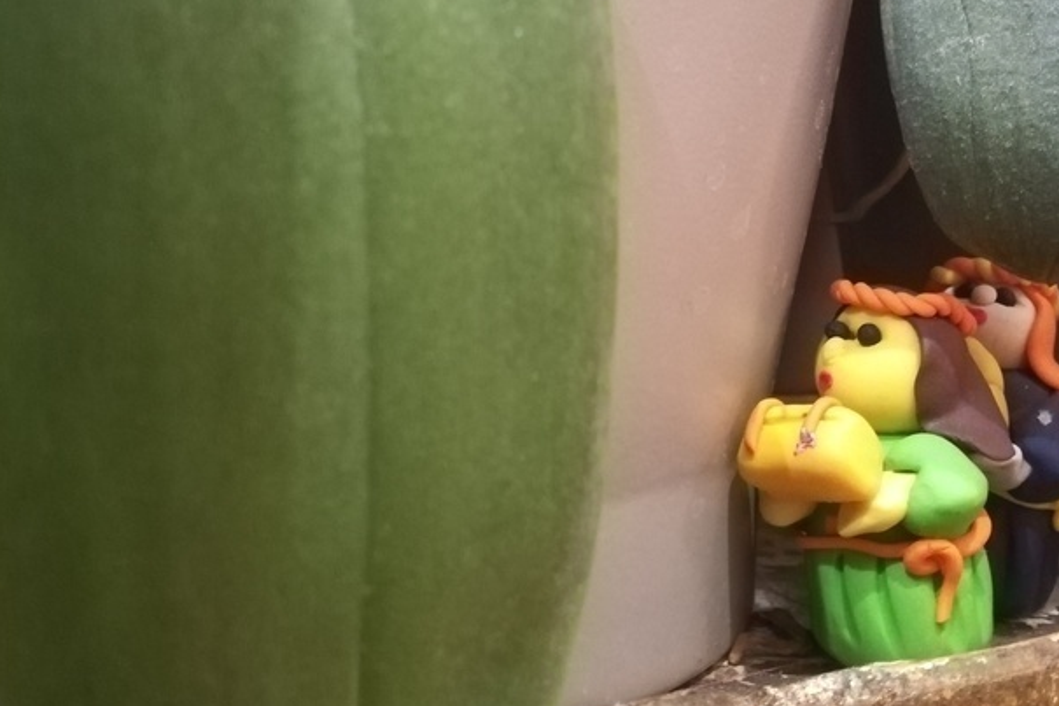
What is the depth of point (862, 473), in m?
0.15
